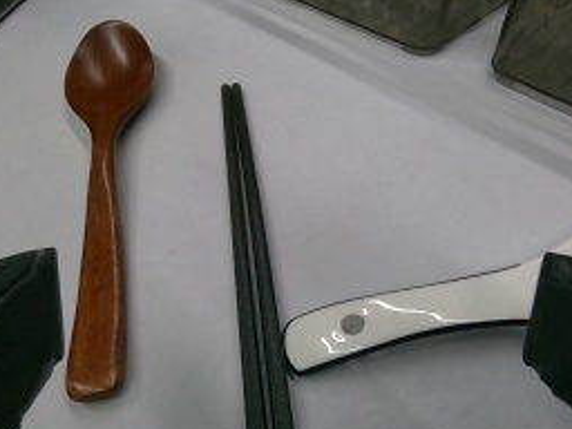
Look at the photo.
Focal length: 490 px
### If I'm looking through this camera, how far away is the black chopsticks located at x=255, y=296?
14.7 centimeters

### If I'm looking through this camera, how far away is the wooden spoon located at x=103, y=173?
17.5 centimeters

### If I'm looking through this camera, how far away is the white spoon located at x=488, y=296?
13.0 centimeters

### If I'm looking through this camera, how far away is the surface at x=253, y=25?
25.6 centimeters

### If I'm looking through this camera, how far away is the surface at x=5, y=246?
16.7 centimeters

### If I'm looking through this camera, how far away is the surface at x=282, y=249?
16.0 centimeters

